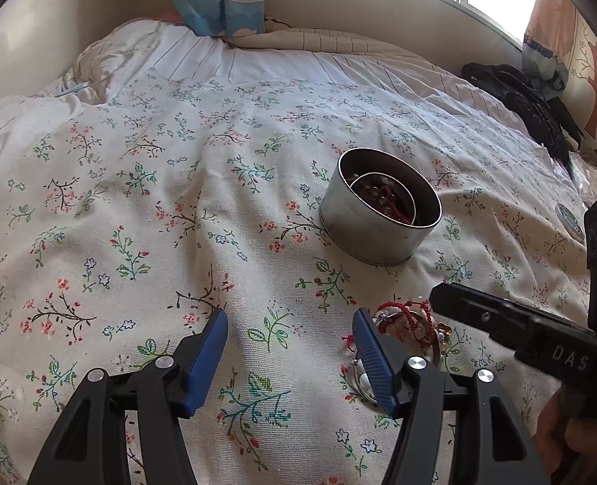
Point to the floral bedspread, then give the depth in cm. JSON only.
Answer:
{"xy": [167, 212], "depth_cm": 21.3}

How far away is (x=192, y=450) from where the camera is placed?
0.296 feet

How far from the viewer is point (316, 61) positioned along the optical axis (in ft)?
1.884

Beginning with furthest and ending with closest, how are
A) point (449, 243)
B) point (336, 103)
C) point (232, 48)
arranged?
1. point (232, 48)
2. point (336, 103)
3. point (449, 243)

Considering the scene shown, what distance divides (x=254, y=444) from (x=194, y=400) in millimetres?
50

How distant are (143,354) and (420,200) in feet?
0.818

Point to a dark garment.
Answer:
[525,103]

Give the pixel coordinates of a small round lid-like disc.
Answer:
[571, 220]

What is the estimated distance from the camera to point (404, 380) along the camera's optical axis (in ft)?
0.229

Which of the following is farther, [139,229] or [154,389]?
[139,229]

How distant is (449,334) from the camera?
0.506ft

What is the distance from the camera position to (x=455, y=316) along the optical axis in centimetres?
11.8

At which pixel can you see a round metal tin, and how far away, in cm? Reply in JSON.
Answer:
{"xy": [379, 216], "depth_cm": 16.4}

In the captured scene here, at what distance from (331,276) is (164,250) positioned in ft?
0.433

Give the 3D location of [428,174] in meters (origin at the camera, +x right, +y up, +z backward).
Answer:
(0.165, 0.086, -0.279)

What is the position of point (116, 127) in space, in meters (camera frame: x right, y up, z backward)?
(-0.269, 0.175, -0.273)

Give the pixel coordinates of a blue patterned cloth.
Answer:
(225,9)

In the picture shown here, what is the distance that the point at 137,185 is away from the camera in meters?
0.203

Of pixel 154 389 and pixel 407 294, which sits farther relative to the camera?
pixel 407 294

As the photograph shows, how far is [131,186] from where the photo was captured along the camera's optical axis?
0.655 ft

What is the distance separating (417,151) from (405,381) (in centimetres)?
30.5

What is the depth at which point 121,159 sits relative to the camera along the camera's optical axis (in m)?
0.208
